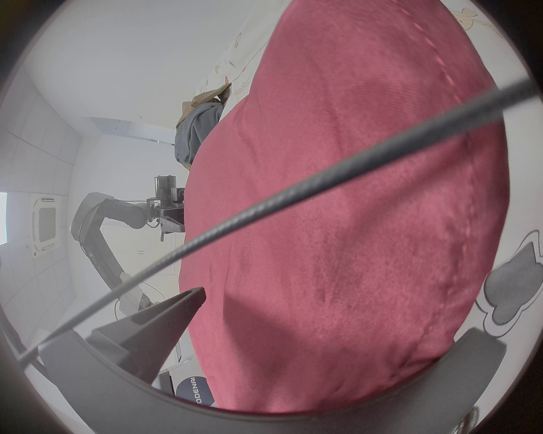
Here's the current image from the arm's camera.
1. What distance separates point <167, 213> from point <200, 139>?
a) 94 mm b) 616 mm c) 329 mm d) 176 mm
c
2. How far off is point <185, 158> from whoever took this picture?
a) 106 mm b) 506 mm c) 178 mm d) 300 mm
b
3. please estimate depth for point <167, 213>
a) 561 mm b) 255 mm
b
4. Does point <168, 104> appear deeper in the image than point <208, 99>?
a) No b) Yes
b
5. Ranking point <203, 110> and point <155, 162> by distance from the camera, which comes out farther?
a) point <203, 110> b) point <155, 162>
b
